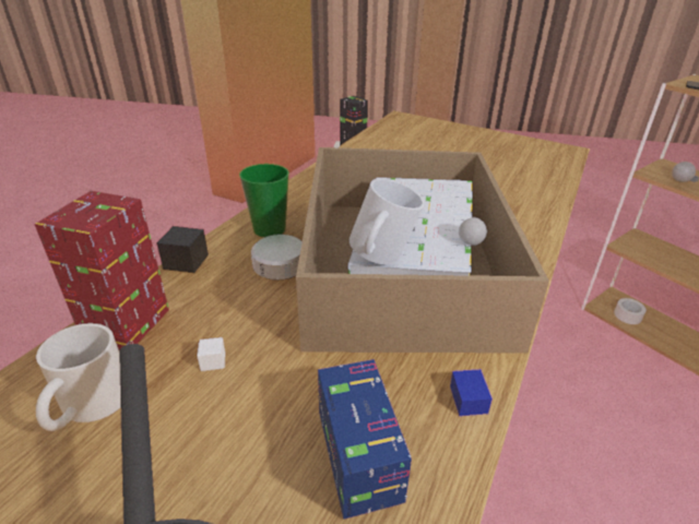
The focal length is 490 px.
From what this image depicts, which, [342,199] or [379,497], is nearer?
[379,497]

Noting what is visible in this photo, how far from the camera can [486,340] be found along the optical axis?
0.627 m

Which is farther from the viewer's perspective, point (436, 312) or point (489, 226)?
point (489, 226)

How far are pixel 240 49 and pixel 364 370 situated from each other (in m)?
2.154

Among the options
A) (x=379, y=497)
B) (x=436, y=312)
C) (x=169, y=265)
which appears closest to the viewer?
(x=379, y=497)

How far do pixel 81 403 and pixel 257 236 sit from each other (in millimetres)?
405

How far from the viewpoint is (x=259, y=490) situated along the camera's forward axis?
48.7 cm

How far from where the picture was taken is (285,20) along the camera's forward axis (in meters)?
2.528

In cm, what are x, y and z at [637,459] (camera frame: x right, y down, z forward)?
(84.2, 57.8, 138.1)

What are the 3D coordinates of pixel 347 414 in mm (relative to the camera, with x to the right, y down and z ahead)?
(-1, 146, 472)

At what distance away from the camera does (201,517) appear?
0.466 m

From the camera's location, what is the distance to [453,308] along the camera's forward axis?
1.958 ft

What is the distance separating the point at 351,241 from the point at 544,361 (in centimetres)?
129.2

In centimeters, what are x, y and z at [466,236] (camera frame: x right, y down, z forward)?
(16.6, -3.6, 68.5)

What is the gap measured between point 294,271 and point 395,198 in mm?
197

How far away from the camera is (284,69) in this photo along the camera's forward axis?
2633 millimetres

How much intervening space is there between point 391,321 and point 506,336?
152mm

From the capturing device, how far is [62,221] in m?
0.563

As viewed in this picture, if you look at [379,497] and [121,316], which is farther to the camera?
[121,316]

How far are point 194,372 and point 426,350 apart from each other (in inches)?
11.40

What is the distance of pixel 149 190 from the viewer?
2.745 m

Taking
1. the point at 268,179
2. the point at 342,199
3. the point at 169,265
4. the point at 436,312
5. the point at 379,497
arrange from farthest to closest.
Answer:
the point at 342,199, the point at 268,179, the point at 169,265, the point at 436,312, the point at 379,497

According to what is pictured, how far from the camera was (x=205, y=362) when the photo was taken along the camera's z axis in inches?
23.95
